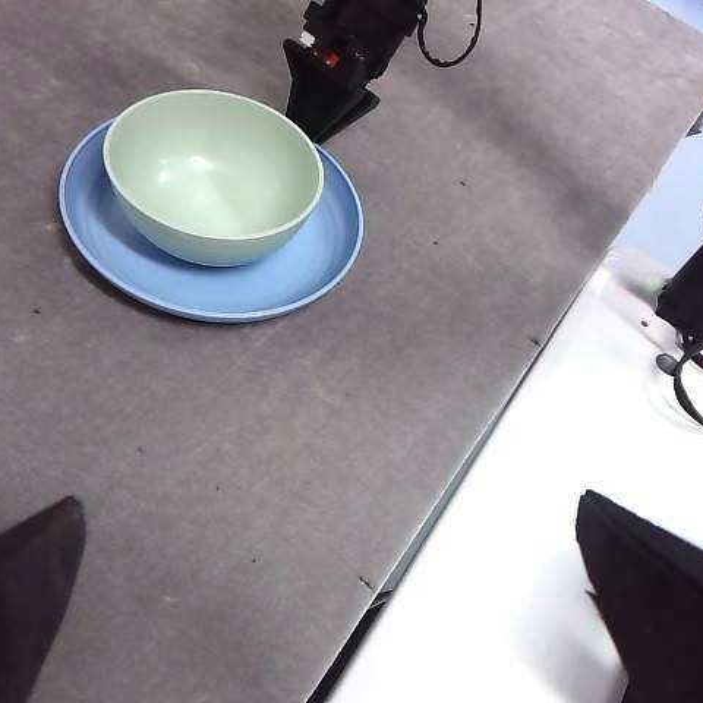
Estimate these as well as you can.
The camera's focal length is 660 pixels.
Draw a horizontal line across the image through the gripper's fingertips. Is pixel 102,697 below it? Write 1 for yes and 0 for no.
1.
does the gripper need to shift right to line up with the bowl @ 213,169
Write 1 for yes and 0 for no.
0
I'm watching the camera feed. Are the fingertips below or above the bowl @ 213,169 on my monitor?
Below.
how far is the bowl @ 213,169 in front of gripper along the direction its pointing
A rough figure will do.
About 0.39 meters.
